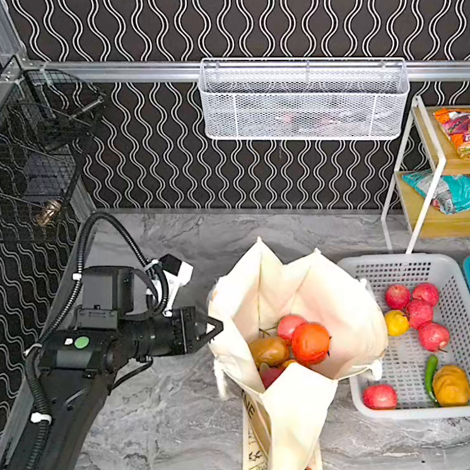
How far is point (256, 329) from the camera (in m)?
0.988
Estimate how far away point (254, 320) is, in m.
0.990
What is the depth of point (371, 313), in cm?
77.9
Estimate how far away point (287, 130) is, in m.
0.917
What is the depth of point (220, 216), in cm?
122.3
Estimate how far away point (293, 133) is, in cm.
93.0
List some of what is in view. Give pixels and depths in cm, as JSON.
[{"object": "teal snack bag", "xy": [447, 194], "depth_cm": 100.7}]
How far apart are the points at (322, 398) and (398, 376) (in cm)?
33.7
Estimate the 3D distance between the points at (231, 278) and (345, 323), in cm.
22.6
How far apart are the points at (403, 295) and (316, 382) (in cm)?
43.5
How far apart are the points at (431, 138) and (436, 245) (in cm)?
38.0
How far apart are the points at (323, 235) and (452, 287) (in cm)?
34.8
